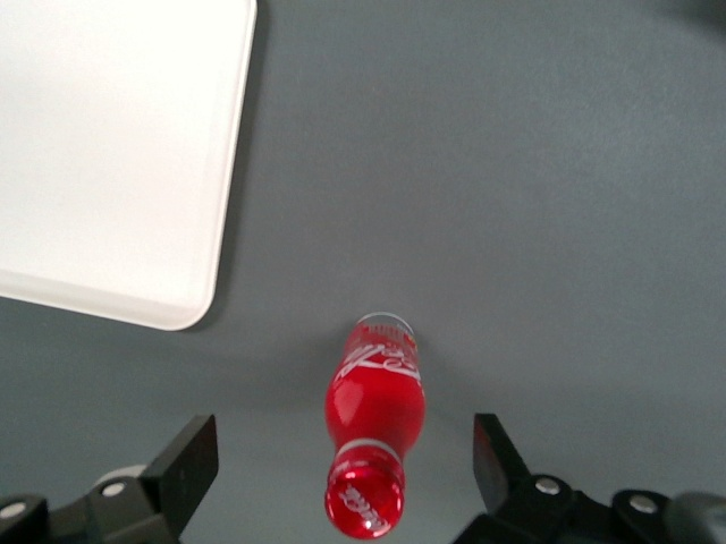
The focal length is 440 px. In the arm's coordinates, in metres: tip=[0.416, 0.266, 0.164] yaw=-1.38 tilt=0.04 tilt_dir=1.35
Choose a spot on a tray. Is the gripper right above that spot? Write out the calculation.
Tray: pixel (126, 158)
Going straight down, the gripper lands at: (356, 357)
Gap right in the image: about -0.174 m
Gap up in the image: about 0.121 m
Image right, in the arm's axes = (cos(yaw), sin(yaw)) = (cos(-1.38), sin(-1.38)) = (0.190, -0.982)
Image up, in the arm's axes = (-sin(yaw), cos(yaw)) = (0.982, 0.190)
Move = gap right * image right + gap up * image up = -0.174 * (0.190, -0.982) + 0.121 * (0.982, 0.190) = (0.086, 0.194) m
Goal = tip + move = (0.416, 0.266) + (0.086, 0.194) = (0.502, 0.460) m
Distance to move = sqrt(0.086^2 + 0.194^2) = 0.212 m
Lined up (within 0.02 m)? 0.212 >= 0.02, so no
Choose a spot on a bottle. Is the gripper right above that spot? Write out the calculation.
Bottle: pixel (377, 435)
Going straight down, the gripper lands at: (356, 357)
Gap right in the image: about 0.012 m
Gap up in the image: about -0.017 m
Image right, in the arm's axes = (cos(yaw), sin(yaw)) = (cos(-1.38), sin(-1.38)) = (0.190, -0.982)
Image up, in the arm's axes = (-sin(yaw), cos(yaw)) = (0.982, 0.190)
Move = gap right * image right + gap up * image up = 0.012 * (0.190, -0.982) + (-0.017) * (0.982, 0.190) = (-0.014, -0.015) m
Goal = tip + move = (0.416, 0.266) + (-0.014, -0.015) = (0.402, 0.251) m
Distance to move = sqrt((-0.014)^2 + (-0.015)^2) = 0.021 m
Lined up (within 0.02 m)? 0.021 >= 0.02, so no
